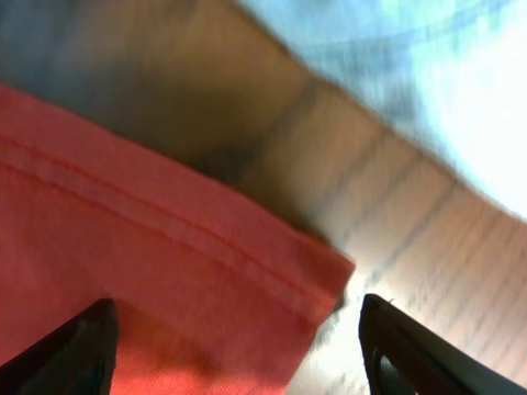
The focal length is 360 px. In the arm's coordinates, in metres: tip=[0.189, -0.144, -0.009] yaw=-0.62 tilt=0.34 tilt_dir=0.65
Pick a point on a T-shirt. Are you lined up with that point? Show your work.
T-shirt: pixel (52, 241)
Spot straight below the gripper: (232, 316)
Error right in the image ≈ -0.049 m
Error up in the image ≈ 0.022 m
Image right, in the arm's axes = (cos(yaw), sin(yaw)) = (cos(-0.62), sin(-0.62)) = (0.814, -0.581)
Image up, in the arm's axes = (-sin(yaw), cos(yaw)) = (0.581, 0.814)
Move = error right * image right + error up * image up = -0.049 * (0.814, -0.581) + 0.022 * (0.581, 0.814) = (-0.027, 0.046) m
Target = tip + move = (0.189, -0.144) + (-0.027, 0.046) = (0.162, -0.098) m
Distance to move = sqrt((-0.027)^2 + 0.046^2) = 0.053 m
Lined up (within 0.02 m)? 0.053 >= 0.02, so no
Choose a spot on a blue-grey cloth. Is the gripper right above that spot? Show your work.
Blue-grey cloth: pixel (459, 87)
Spot straight below the gripper: (232, 316)
Error right in the image ≈ 0.048 m
Error up in the image ≈ 0.060 m
Image right, in the arm's axes = (cos(yaw), sin(yaw)) = (cos(-0.62), sin(-0.62)) = (0.814, -0.581)
Image up, in the arm's axes = (-sin(yaw), cos(yaw)) = (0.581, 0.814)
Move = error right * image right + error up * image up = 0.048 * (0.814, -0.581) + 0.060 * (0.581, 0.814) = (0.074, 0.021) m
Target = tip + move = (0.189, -0.144) + (0.074, 0.021) = (0.263, -0.123) m
Distance to move = sqrt(0.074^2 + 0.021^2) = 0.077 m
Lined up (within 0.02 m)? 0.077 >= 0.02, so no
